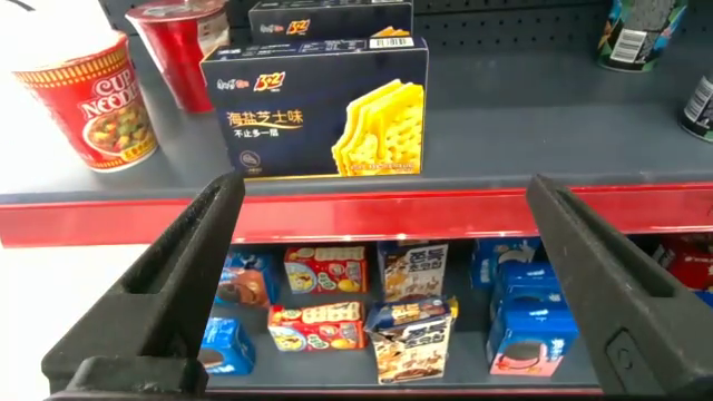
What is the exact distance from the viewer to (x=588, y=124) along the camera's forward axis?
31.7 centimetres

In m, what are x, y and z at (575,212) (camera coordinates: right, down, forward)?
(0.065, 0.002, 0.107)

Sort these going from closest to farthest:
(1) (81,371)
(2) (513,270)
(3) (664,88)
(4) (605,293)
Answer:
(1) (81,371) < (4) (605,293) < (3) (664,88) < (2) (513,270)

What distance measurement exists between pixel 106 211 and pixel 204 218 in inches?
10.33

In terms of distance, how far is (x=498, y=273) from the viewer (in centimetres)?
56.9

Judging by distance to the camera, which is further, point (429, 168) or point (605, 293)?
point (429, 168)

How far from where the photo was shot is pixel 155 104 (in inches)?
16.47

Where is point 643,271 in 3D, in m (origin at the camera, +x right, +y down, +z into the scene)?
(0.067, 0.015, 0.083)

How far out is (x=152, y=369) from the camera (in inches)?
2.49

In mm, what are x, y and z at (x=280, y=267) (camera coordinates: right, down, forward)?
(-140, 116, 680)

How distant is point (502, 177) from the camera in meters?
0.263

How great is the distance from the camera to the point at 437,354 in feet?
1.697

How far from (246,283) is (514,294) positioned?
1.406ft

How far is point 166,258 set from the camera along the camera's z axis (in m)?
0.090

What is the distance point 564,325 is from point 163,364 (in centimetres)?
52.9

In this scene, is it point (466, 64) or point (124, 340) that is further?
point (466, 64)

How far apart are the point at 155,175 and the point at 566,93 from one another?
0.404 m

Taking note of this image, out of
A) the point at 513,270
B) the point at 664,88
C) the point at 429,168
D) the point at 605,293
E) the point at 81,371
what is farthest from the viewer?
the point at 513,270

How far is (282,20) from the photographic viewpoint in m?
0.288

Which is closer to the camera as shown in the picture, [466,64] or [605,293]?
[605,293]

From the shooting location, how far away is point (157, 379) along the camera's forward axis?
0.062m

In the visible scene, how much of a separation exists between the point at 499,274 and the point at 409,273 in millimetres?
139

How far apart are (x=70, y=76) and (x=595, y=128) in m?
0.424
